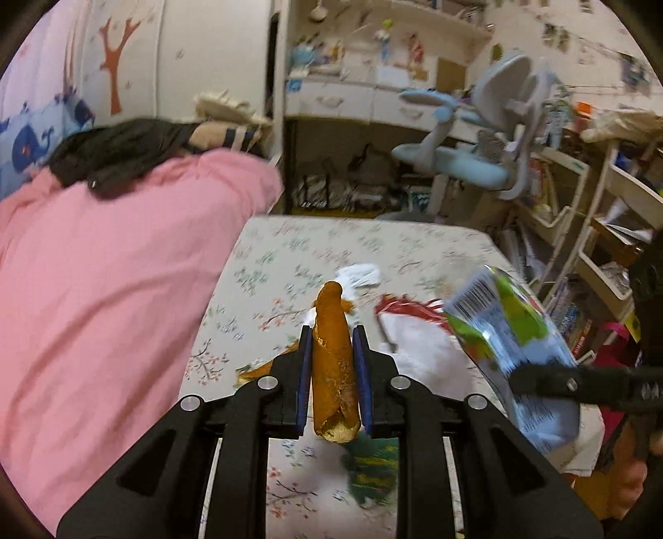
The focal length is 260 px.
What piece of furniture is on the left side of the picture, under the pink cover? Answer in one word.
Bed
What's the depth to the point at 333,368?
About 9.4 centimetres
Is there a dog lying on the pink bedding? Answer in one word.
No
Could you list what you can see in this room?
I can see a bed with a pink cover, dark clothing, a floral-patterned table with crumpled wrappers, a long brown item held in a gripper, a desk, a desk chair and shelves.
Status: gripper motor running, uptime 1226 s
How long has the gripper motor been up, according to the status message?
The status message gives an uptime of 1226 s.
